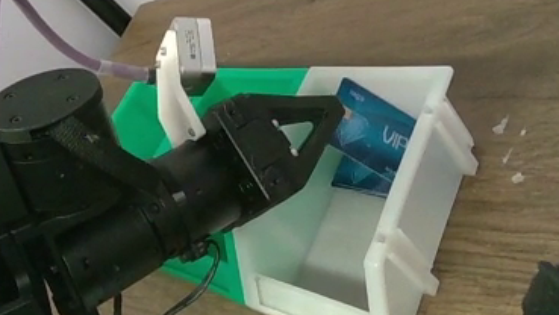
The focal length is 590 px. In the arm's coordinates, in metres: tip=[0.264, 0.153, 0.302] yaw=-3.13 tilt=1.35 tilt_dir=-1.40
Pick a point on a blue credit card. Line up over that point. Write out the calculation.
Blue credit card: at (373, 132)
Where the gripper would land: below the image
Error right in the image ≈ -0.049 m
Error up in the image ≈ 0.244 m
Image right, in the arm's axes = (cos(yaw), sin(yaw)) = (cos(-3.13), sin(-3.13)) = (-1.000, -0.012)
Image up, in the arm's axes = (-sin(yaw), cos(yaw)) = (0.012, -1.000)
Move = error right × image right + error up × image up = -0.049 × (-1.000, -0.012) + 0.244 × (0.012, -1.000) = (0.052, -0.243) m
New position = tip + move = (0.264, 0.153) + (0.052, -0.243) = (0.316, -0.090) m
Length of the move = √(0.052² + (-0.243)²) = 0.249 m
Lined up already (within 0.02 m)? 0.249 ≥ 0.02, so no
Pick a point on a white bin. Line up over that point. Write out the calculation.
White bin: at (337, 264)
Where the gripper would land: below the image
Error right in the image ≈ -0.119 m
Error up in the image ≈ 0.196 m
Image right, in the arm's axes = (cos(yaw), sin(yaw)) = (cos(-3.13), sin(-3.13)) = (-1.000, -0.012)
Image up, in the arm's axes = (-sin(yaw), cos(yaw)) = (0.012, -1.000)
Move = error right × image right + error up × image up = -0.119 × (-1.000, -0.012) + 0.196 × (0.012, -1.000) = (0.121, -0.195) m
New position = tip + move = (0.264, 0.153) + (0.121, -0.195) = (0.385, -0.042) m
Length of the move = √(0.121² + (-0.195)²) = 0.229 m
Lined up already (within 0.02 m)? 0.229 ≥ 0.02, so no
